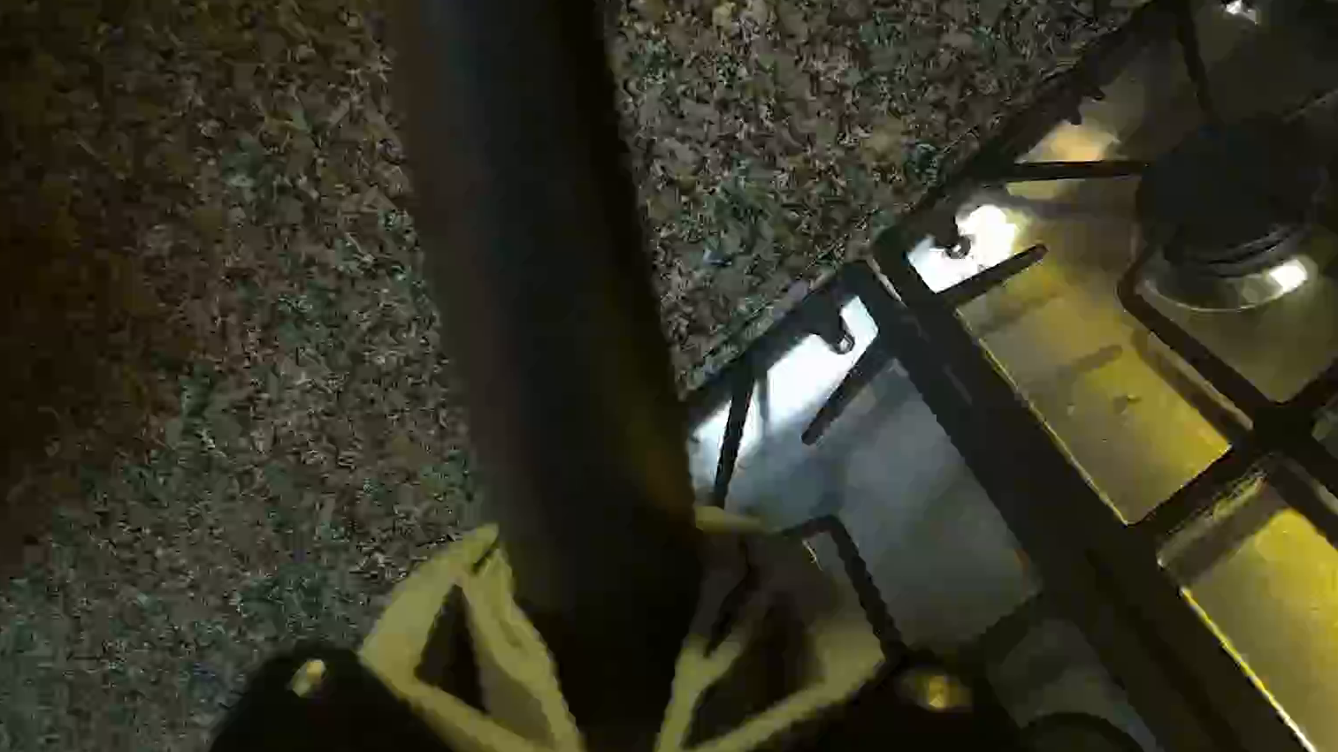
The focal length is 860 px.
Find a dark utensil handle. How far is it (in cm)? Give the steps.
Location: (533, 240)
Opposite edges: (439, 304), (647, 261)
Size in the image = √((647 - 439)² + (304 - 261)²) = 212 px
True size ≈ 2.1 cm
Depth = focal length × true size / size in the image = 860 × 2.1 / 212 = 8.5 cm
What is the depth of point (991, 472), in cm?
34.2
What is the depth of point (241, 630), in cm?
64.9
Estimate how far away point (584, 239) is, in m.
0.082
